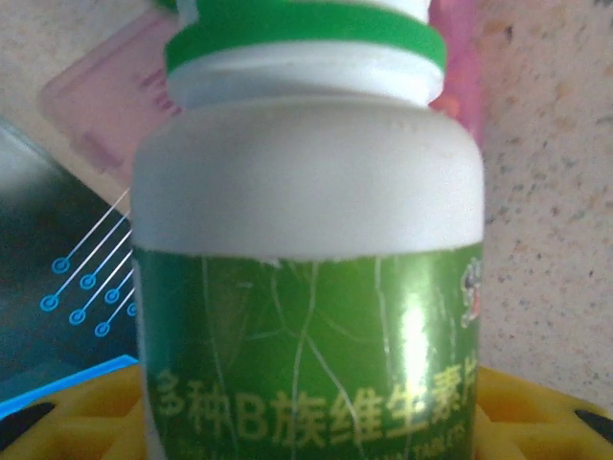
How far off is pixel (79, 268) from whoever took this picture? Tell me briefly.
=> It's roughly 42.7 cm from the lens.
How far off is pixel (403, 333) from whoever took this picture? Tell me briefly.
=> It's roughly 4.6 cm from the lens.
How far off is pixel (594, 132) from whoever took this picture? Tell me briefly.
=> It's roughly 8.0 cm from the lens.
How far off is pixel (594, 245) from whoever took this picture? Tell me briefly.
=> It's roughly 10.8 cm from the lens.
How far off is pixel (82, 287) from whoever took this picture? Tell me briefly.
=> It's roughly 43.4 cm from the lens.
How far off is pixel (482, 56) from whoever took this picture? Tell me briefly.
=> It's roughly 7.9 cm from the lens.
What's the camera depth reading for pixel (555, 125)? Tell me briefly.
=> It's roughly 8.3 cm from the lens.
